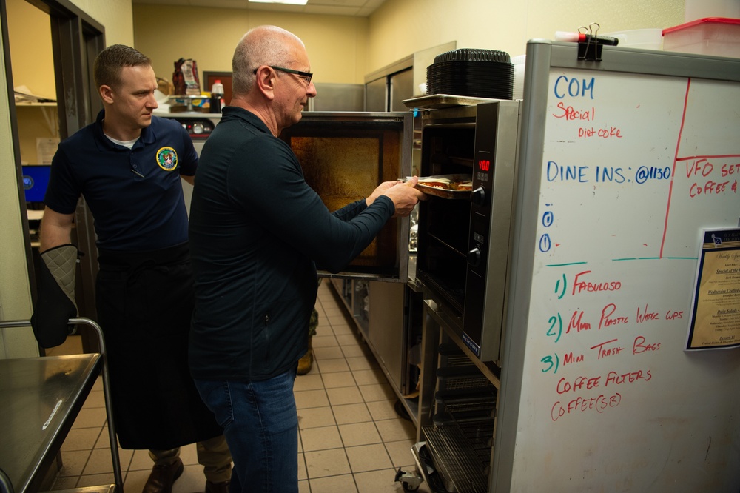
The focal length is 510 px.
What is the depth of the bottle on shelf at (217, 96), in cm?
369.3
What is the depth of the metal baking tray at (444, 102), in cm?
149.5
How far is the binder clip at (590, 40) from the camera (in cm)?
115.8
